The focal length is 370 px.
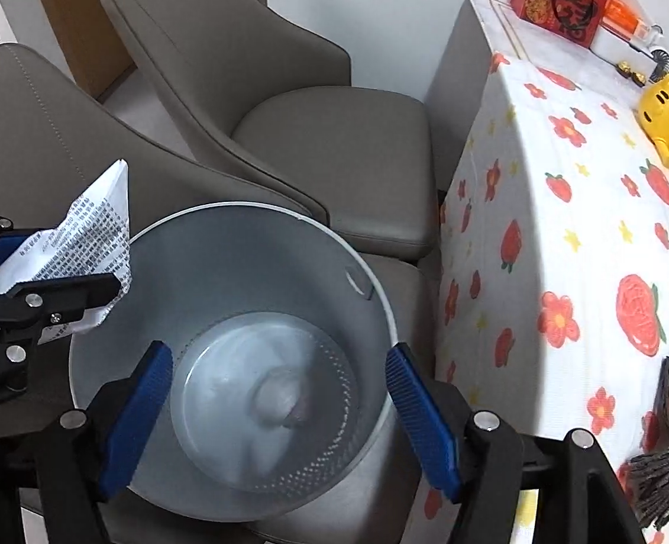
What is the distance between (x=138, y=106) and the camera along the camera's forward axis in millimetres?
1434

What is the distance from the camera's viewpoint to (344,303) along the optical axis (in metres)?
0.308

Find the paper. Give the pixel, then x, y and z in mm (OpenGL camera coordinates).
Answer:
(90, 235), at (-103, 15, -130)

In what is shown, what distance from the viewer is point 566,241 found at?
0.884 feet

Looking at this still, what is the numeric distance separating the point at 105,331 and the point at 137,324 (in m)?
0.041

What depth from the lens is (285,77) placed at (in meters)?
0.756

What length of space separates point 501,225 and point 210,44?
551 mm

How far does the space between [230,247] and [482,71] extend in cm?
48.5

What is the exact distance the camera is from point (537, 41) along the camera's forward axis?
48.3cm

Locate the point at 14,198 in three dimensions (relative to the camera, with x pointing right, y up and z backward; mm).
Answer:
(-293, 67, -236)

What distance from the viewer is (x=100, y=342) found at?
0.239 metres

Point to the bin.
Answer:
[219,277]

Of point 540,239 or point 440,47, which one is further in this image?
point 440,47

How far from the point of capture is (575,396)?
0.208 m

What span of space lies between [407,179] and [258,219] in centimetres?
46.3

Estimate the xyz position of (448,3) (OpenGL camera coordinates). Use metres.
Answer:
(0.285, 0.589, -0.628)

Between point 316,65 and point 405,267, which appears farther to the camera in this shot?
point 316,65

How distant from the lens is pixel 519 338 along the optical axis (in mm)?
266

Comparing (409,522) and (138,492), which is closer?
(138,492)
